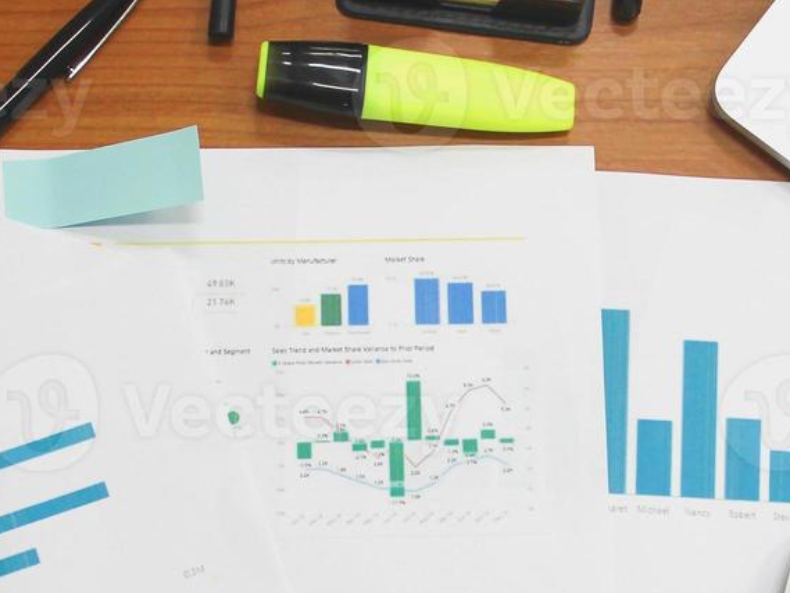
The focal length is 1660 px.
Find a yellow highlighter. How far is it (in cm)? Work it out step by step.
Position in the image: (413, 88)
Edges: (257, 67), (575, 107)
Size in the image = sqrt((575 - 257)^2 + (107 - 67)^2) = 321 px
True size ≈ 11.7 cm
Depth = focal length * true size / size in the image = 1660 * 11.7 / 321 = 60.5 cm
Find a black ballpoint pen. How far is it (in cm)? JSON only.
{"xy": [11, 103], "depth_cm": 60.2}
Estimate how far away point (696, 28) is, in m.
0.624
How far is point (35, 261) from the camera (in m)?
0.604
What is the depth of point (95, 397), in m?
0.600
